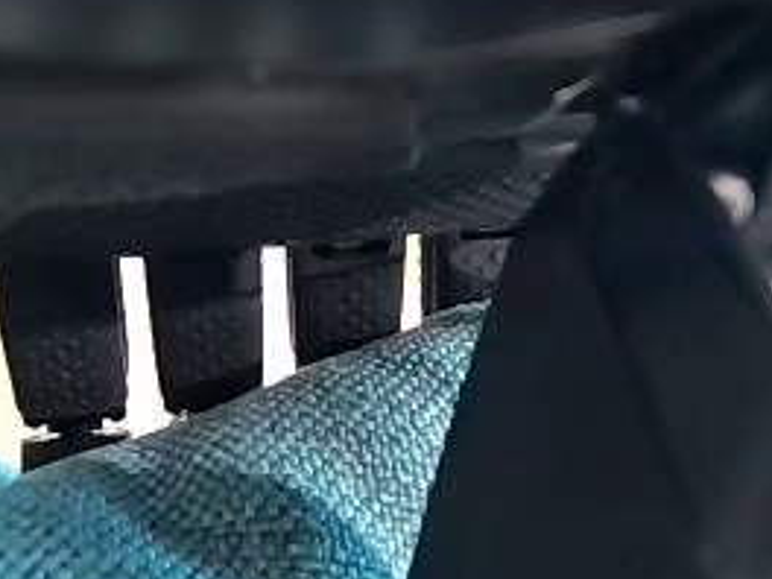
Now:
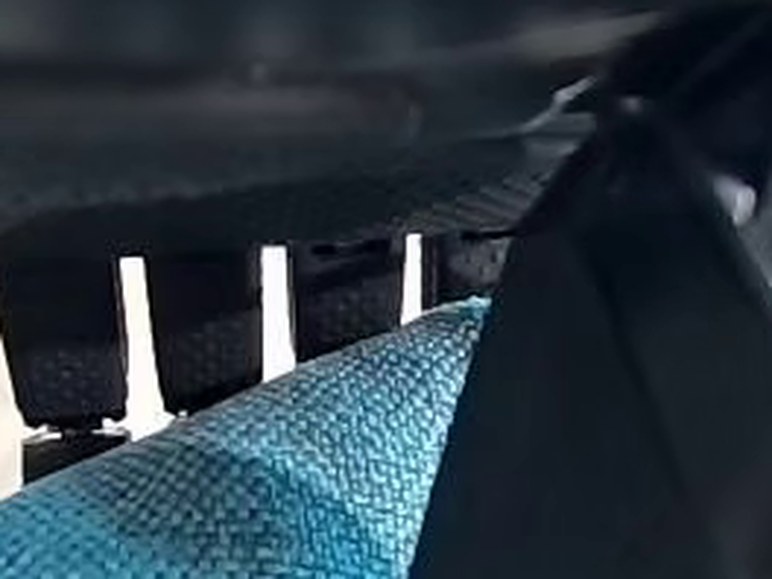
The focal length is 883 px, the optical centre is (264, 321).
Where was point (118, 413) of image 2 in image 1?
on the gripper
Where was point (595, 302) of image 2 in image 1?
on the gripper
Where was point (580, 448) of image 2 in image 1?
on the gripper
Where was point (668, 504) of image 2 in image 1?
on the gripper
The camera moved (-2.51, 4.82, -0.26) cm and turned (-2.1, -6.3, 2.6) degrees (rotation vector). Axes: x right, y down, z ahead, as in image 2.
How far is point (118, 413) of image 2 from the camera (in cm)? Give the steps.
Same point in image 1: it moves with the camera, so can't triangulate
Estimated depth ≈ 13.7 cm
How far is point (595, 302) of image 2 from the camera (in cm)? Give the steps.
Same point in image 1: it moves with the camera, so can't triangulate
Estimated depth ≈ 6.5 cm
